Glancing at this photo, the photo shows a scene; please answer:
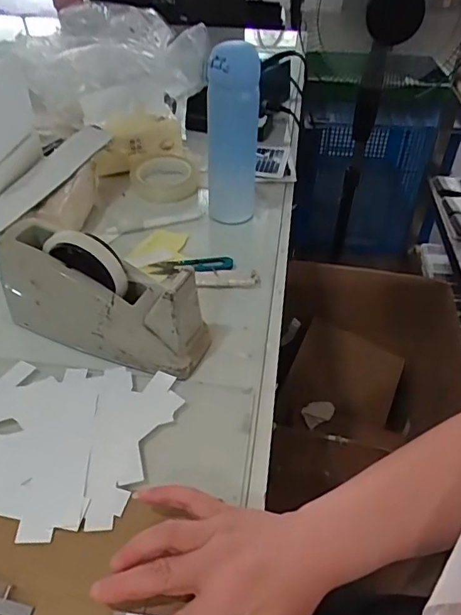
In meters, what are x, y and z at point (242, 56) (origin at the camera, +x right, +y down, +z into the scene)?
(0.014, -0.278, 0.554)

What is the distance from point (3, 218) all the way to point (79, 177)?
0.119 meters

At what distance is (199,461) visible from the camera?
431 millimetres

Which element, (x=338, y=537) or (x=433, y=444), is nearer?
(x=338, y=537)

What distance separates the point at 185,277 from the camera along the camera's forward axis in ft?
1.502

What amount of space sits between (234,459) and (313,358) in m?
0.714

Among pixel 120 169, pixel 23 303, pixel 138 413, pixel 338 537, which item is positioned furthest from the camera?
pixel 120 169

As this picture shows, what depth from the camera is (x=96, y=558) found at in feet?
1.203

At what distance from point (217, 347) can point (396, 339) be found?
701 mm

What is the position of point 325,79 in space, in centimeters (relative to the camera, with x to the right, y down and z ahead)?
(29.7, -71.2, 155.8)

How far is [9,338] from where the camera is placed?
27.78 inches

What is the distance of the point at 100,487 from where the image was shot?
404 millimetres

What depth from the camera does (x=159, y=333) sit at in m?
0.480

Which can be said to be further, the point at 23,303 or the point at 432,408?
the point at 432,408

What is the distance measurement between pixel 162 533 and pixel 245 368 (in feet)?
0.656

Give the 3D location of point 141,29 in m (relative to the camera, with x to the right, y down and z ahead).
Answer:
(-0.223, -0.693, 1.245)

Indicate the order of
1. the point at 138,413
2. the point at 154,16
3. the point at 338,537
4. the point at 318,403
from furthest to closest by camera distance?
the point at 154,16 → the point at 318,403 → the point at 138,413 → the point at 338,537

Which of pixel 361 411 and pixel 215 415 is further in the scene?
pixel 361 411

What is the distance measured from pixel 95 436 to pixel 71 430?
0.024 meters

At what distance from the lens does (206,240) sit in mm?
674

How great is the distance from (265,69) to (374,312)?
1.755 feet

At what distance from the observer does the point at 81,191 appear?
67.8 cm

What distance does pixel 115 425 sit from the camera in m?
0.448
